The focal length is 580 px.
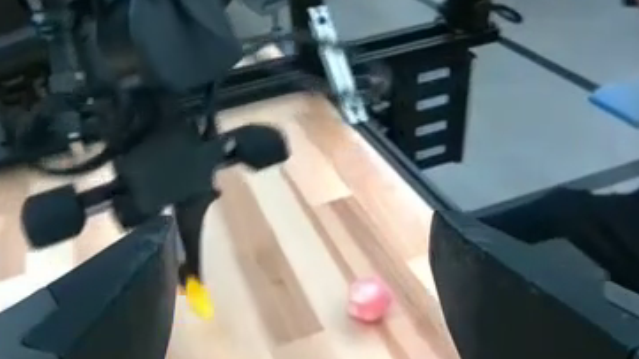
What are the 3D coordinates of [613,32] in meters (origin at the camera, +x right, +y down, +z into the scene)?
(1.434, -0.729, 2.955)

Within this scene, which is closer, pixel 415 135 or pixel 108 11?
pixel 108 11

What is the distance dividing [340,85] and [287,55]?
14.8 cm

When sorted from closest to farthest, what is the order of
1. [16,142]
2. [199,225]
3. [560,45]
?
[199,225]
[16,142]
[560,45]

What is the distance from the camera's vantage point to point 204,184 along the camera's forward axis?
0.354 metres

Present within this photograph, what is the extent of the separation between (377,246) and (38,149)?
1.321 feet

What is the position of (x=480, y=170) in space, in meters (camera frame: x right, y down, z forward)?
(0.548, -0.035, 2.067)

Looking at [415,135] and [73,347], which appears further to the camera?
[415,135]

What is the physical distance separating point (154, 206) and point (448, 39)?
55.6cm

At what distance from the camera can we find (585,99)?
2423 mm

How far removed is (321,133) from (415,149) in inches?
9.62

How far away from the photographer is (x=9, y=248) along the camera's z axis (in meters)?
0.518

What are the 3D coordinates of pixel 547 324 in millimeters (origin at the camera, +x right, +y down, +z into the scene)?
(28, 18, 76)

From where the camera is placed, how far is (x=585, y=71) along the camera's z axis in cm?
263.3

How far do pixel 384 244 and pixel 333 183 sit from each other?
0.330ft

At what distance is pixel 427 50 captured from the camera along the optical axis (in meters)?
0.786

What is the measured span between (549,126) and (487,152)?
0.310 metres

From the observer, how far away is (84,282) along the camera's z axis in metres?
0.074

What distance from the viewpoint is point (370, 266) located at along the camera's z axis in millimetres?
482

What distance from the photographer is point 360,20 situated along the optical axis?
3.189 metres

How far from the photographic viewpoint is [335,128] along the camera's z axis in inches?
26.07

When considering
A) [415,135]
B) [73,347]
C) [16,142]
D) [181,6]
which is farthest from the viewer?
[415,135]

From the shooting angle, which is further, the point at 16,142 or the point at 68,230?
the point at 16,142
